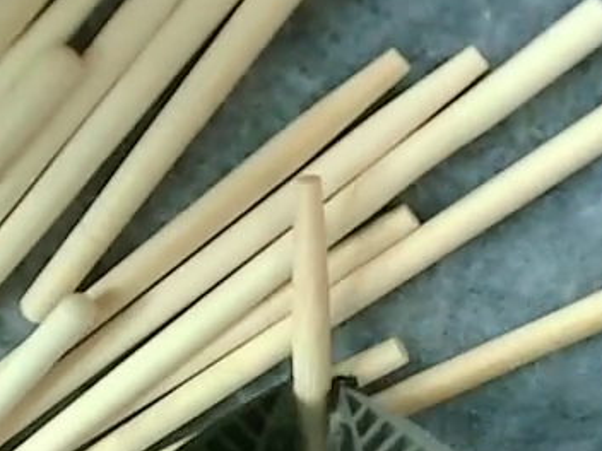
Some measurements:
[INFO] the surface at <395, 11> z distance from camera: 11 centimeters
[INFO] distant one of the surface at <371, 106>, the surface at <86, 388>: the surface at <86, 388>
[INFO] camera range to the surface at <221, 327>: 12 centimeters
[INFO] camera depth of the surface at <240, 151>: 11 centimeters
